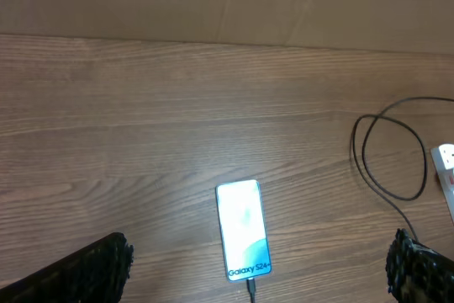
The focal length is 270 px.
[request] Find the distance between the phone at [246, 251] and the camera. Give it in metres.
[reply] 0.459
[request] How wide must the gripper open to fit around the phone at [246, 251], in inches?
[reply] 2.9
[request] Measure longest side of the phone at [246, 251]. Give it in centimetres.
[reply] 15.9
